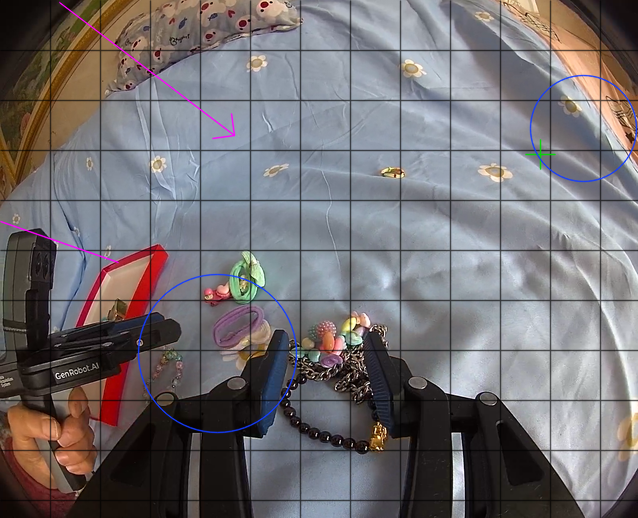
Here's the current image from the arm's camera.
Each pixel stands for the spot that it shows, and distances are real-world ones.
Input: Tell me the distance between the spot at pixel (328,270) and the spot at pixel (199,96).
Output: 0.536 m.
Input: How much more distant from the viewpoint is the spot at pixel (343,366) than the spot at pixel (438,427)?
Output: 0.095 m.
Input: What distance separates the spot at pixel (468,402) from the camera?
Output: 0.068 m.
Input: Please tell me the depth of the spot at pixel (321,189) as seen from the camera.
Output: 0.294 m.
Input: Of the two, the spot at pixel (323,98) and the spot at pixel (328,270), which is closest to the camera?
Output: The spot at pixel (328,270).
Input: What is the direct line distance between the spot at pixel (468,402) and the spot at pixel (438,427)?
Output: 0.023 m.
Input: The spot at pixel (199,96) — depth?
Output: 0.403 m.
